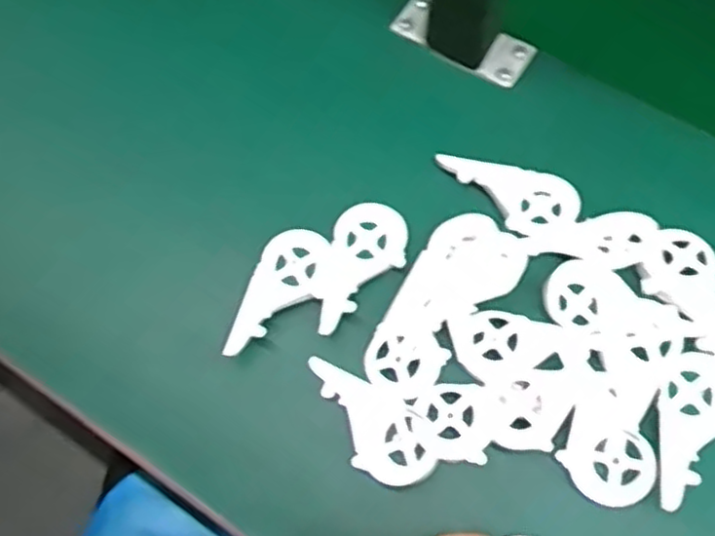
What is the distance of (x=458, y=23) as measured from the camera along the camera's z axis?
1.566ft

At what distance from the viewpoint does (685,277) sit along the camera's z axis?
17.17 inches

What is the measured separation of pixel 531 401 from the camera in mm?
405

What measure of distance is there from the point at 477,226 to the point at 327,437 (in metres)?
0.161

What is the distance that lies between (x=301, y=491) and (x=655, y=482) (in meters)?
0.199

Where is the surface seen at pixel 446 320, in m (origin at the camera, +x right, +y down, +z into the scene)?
(0.054, 0.032, 0.425)

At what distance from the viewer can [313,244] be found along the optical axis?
467mm

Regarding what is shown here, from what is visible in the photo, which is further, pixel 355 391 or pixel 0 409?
pixel 0 409

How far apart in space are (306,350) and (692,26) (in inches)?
15.44

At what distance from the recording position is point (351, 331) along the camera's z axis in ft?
1.428

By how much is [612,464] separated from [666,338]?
0.264 feet

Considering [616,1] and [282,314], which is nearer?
[282,314]

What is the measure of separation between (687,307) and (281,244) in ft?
0.849

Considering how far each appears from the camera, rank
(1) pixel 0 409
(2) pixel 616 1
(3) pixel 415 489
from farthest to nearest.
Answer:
(1) pixel 0 409, (2) pixel 616 1, (3) pixel 415 489

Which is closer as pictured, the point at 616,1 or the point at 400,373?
the point at 400,373

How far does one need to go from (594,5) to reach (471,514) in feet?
1.273

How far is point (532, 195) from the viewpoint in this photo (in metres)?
0.471

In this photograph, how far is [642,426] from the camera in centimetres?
40.6

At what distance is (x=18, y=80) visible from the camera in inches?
32.87

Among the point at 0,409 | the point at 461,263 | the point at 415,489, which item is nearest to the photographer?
the point at 415,489

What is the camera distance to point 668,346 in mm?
410

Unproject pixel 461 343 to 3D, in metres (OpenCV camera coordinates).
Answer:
(0.062, 0.045, 0.422)

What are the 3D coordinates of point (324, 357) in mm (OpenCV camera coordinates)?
(-20, 55, 431)
